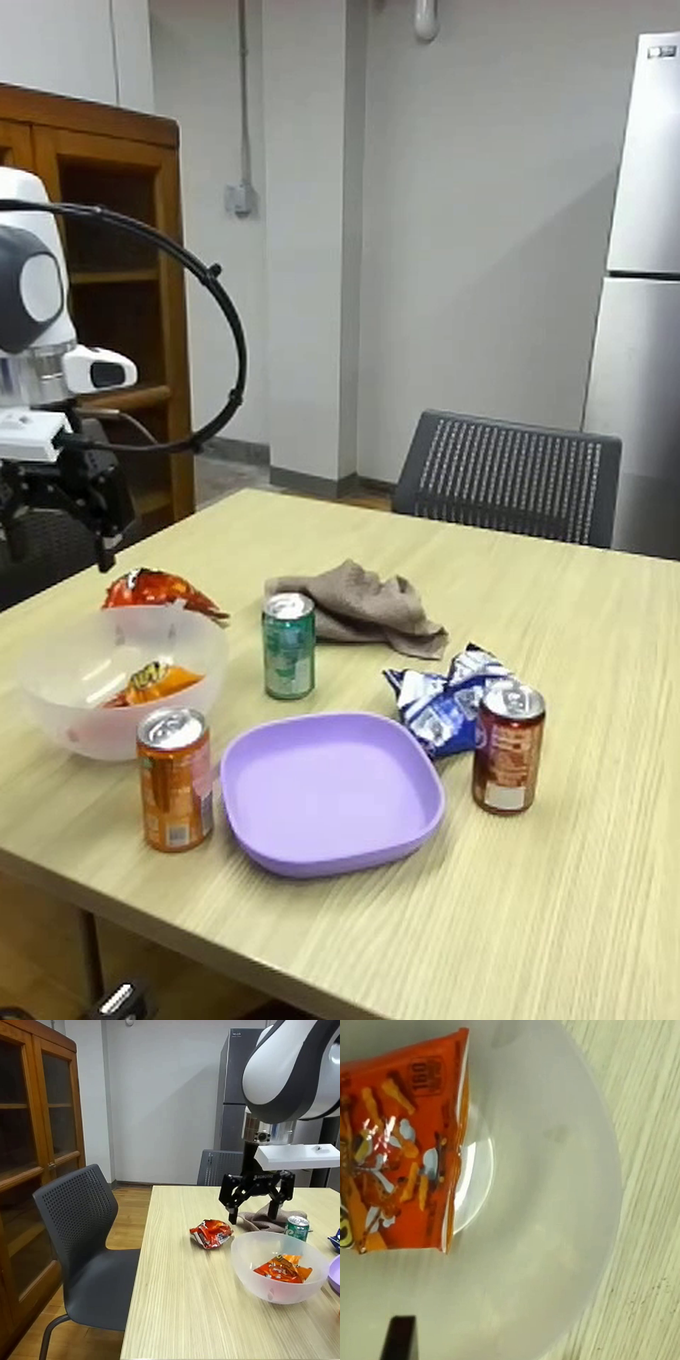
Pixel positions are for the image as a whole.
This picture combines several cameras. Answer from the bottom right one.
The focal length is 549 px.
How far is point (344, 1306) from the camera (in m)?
0.32
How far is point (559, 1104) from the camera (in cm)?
23.9
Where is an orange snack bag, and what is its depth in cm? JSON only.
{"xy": [396, 1150], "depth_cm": 25.8}
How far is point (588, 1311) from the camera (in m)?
0.35
